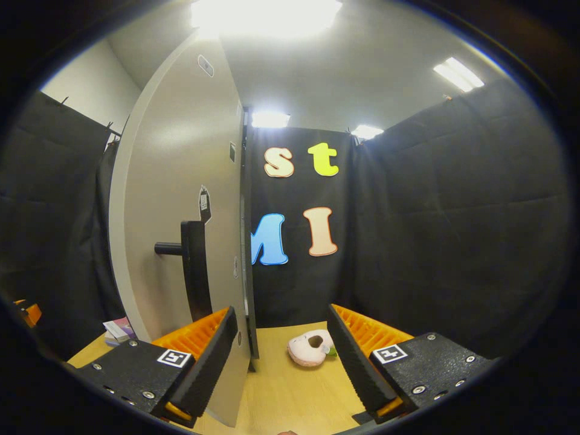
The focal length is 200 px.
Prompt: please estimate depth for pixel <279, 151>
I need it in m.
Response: 1.062 m

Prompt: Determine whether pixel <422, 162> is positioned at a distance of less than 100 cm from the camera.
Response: yes

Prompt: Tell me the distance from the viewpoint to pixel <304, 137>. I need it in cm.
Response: 112.0 cm

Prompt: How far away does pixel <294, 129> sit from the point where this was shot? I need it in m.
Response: 1.121 m

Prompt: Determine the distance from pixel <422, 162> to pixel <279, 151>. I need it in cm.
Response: 76.7 cm

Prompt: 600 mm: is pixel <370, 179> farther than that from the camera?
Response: yes

